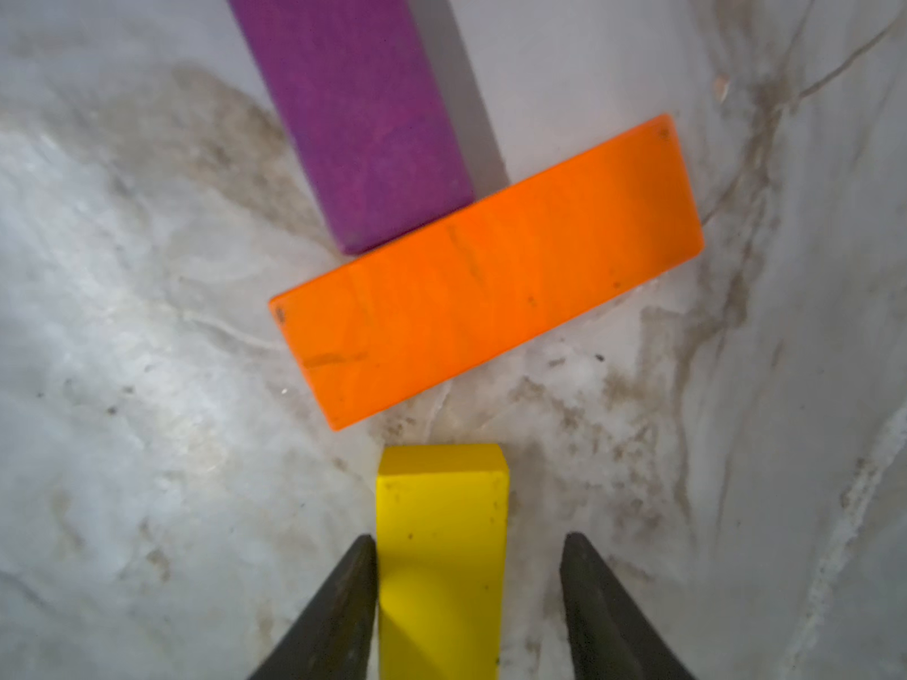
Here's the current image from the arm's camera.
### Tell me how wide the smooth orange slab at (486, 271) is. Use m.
0.028

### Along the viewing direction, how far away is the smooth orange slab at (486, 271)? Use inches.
3.1

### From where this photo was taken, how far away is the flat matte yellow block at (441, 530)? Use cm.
8.4

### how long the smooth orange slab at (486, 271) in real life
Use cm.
8.8

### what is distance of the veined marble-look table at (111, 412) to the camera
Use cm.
8.6

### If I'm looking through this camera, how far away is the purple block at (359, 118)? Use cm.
7.0

